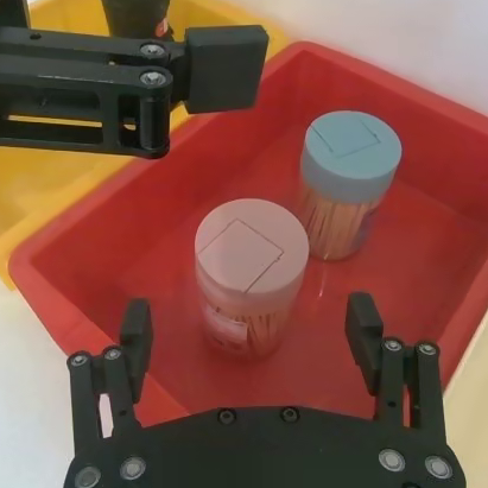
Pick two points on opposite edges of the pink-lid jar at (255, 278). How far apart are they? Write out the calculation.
True span ≈ 4.5 cm
Edges: (196, 278), (302, 278)
Apparent span = 302 - 196 = 106 px
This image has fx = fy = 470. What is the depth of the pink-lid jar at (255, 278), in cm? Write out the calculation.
Distance from the camera = focal length * true span / apparent span = 470 * 4.5 / 106 = 20.0 cm
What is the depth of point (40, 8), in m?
0.348
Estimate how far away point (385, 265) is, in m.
0.292
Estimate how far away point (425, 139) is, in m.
0.296
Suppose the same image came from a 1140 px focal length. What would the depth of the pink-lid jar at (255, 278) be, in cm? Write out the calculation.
Distance from the camera = focal length * true span / apparent span = 1140 * 4.5 / 106 = 48.4 cm
